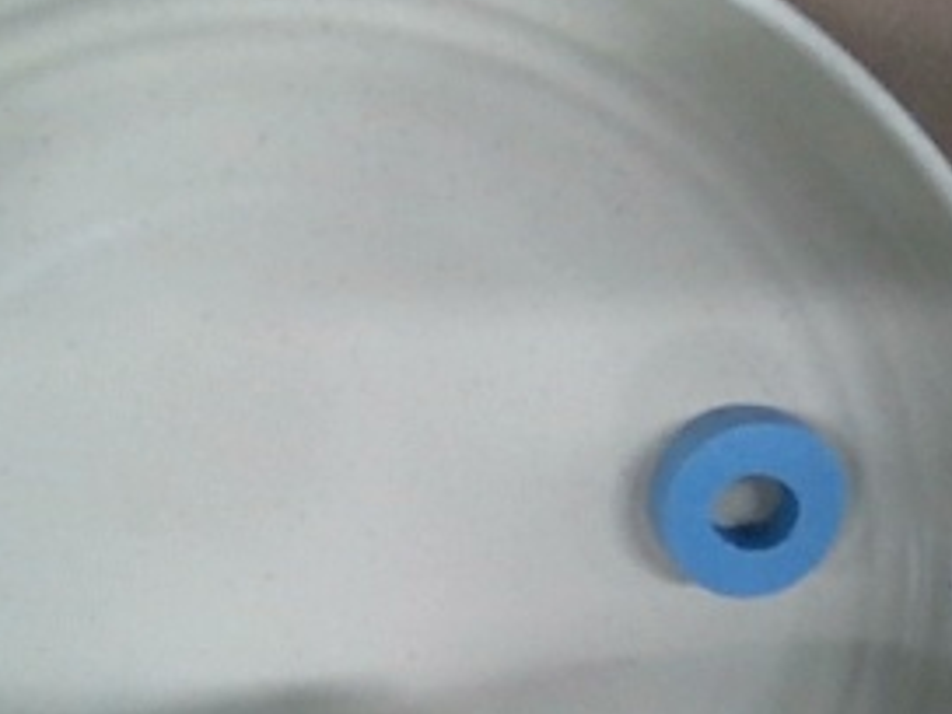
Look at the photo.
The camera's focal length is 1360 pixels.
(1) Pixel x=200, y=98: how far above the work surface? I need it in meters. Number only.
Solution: 0.00
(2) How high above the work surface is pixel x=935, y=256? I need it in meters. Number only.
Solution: 0.02
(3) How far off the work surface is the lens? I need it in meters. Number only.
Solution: 0.17
